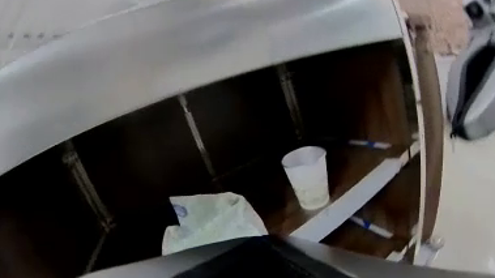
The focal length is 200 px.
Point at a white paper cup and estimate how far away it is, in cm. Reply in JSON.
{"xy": [308, 171], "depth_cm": 27.3}
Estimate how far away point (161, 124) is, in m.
0.504
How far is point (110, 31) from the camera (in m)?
0.115
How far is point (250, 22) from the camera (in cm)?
16.1
